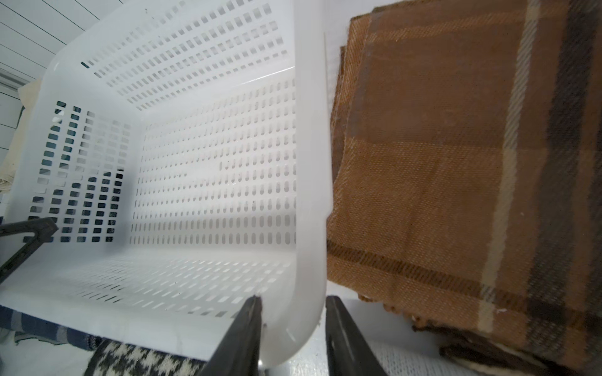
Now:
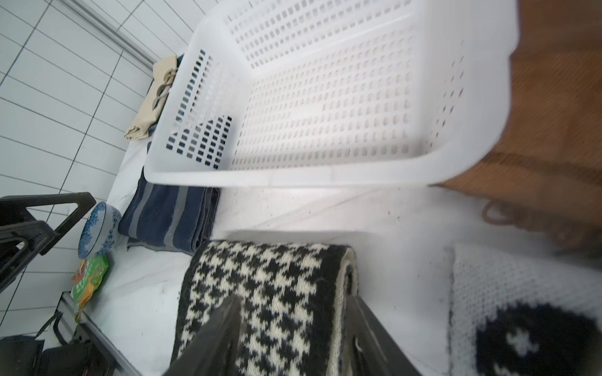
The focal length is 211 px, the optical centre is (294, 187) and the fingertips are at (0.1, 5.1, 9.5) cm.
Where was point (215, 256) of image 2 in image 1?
[111, 368]
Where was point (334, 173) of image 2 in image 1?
[180, 339]
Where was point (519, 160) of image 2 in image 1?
[374, 260]
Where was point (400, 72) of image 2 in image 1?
[288, 132]
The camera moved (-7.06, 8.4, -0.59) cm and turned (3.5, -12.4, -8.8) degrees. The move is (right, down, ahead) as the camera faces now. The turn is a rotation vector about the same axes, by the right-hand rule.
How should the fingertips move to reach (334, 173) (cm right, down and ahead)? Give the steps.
Match in image 1: (180, 339)
Lens distortion: small
With the camera's turn undone = (180, 339) rotated by (-3.5, 12.4, 8.8) degrees = (209, 328)
Parallax in y = 328 − 173 = 155 px
Pixels from centre = 328 − 187 = 141 px
Depth = (focal length × move down − pixels from centre × move ahead) ÷ parallax = (211 × 8.4 − 141 × (-0.59)) ÷ 155 = (1772.4 − (-83.19)) ÷ 155 = 1855.59 ÷ 155 = 12.0 cm
Right of the camera = (x − centre x) × depth ÷ focal length = (334 − 294) × 12.0 ÷ 211 = 2.3 cm
Down from the camera = (y − centre y) × depth ÷ focal length = (173 − 187) × 12.0 ÷ 211 = -0.8 cm
Offset = (right, down, depth) − fingertips = (2.3, -0.8, 12.0) − (0.1, 5.1, 9.5) = (2.2, -5.9, 2.5) cm
If I closed now, would that point be between the fingertips? no
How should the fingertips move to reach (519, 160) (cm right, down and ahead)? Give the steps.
Match in image 1: (374, 260)
Lens distortion: small
With the camera's turn undone = (374, 260) rotated by (-3.5, 12.4, 8.8) degrees = (419, 301)
Parallax in y = 301 − 160 = 141 px
Pixels from centre = 301 − 187 = 114 px
Depth = (focal length × move down − pixels from centre × move ahead) ÷ parallax = (211 × 8.4 − 114 × (-0.59)) ÷ 141 = (1772.4 − (-67.26)) ÷ 141 = 1839.66 ÷ 141 = 13.0 cm
Right of the camera = (x − centre x) × depth ÷ focal length = (519 − 294) × 13.0 ÷ 211 = 13.9 cm
Down from the camera = (y − centre y) × depth ÷ focal length = (160 − 187) × 13.0 ÷ 211 = -1.7 cm
Offset = (right, down, depth) − fingertips = (13.9, -1.7, 13.0) − (0.1, 5.1, 9.5) = (13.8, -6.8, 3.5) cm
If I closed now, would that point be between the fingertips? no
